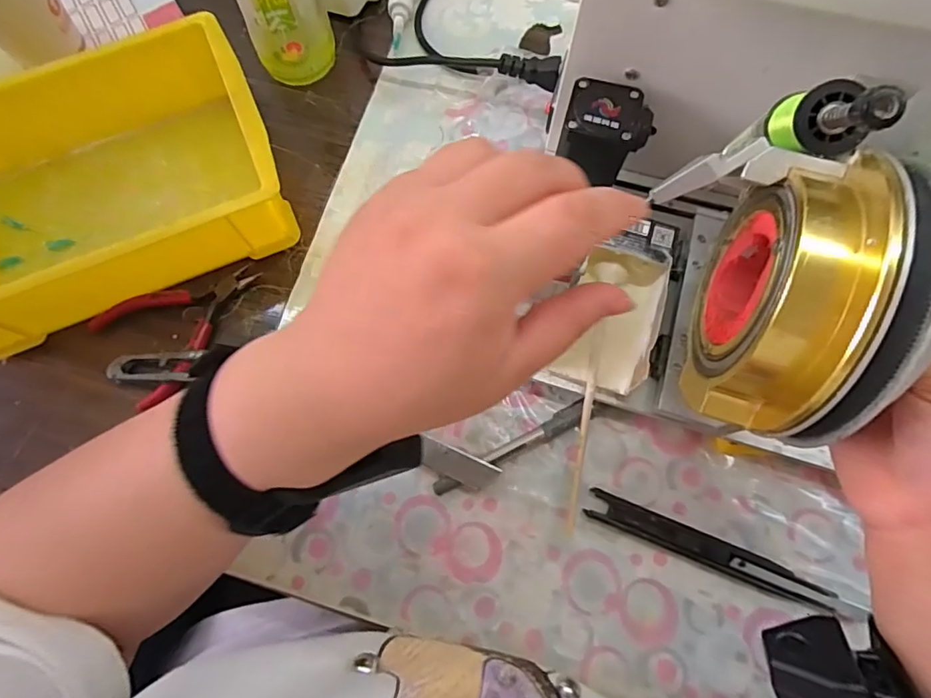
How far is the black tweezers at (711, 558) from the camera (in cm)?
31.9
